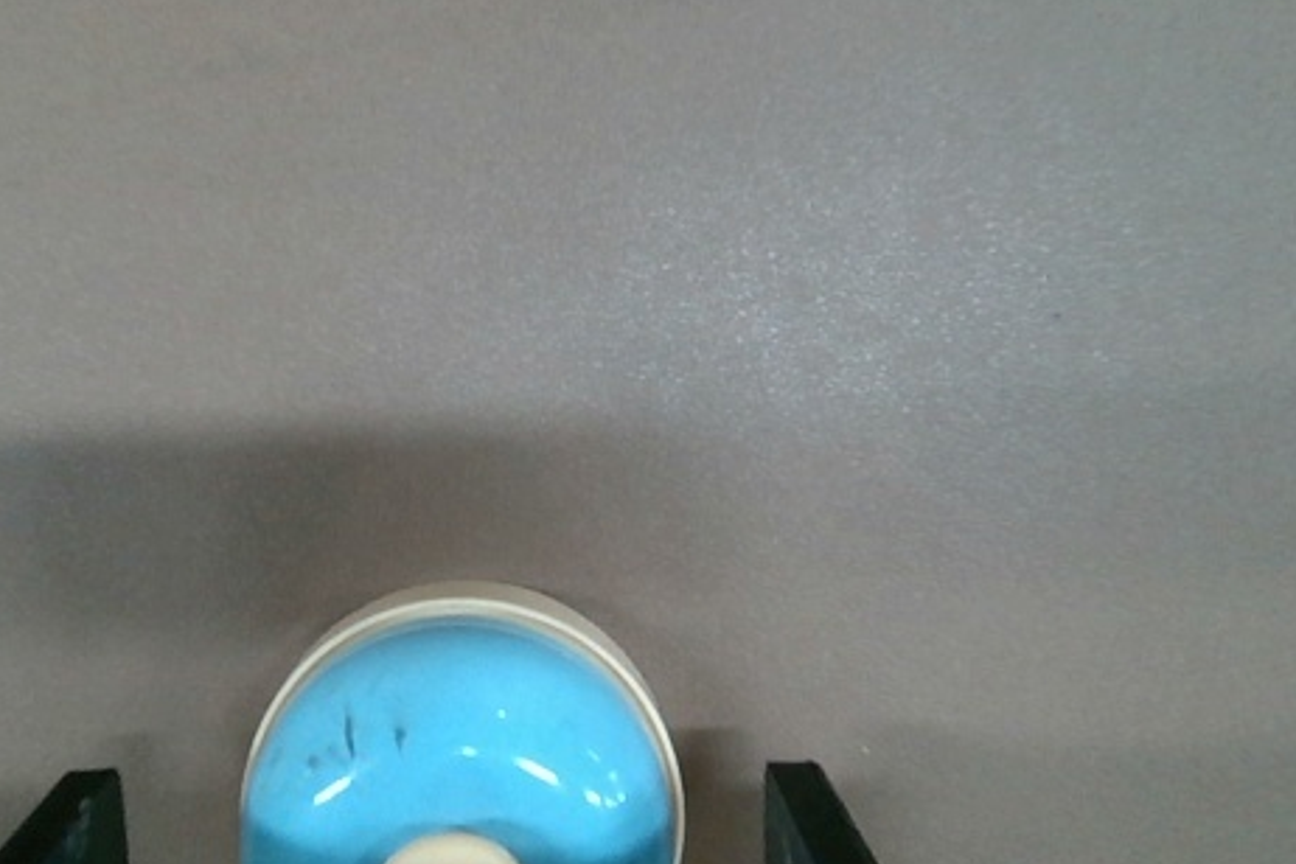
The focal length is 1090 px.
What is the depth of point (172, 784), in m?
0.167
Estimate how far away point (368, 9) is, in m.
0.167
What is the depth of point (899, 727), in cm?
16.4
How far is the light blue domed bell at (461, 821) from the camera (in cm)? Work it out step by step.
Actual span ≈ 5.7 cm
Edge pixels: (242, 821), (683, 821)
Span in the image = 683 - 242 = 441 px
Depth = focal length × actual span / span in the image = 1090 × 5.7 / 441 = 14.1 cm
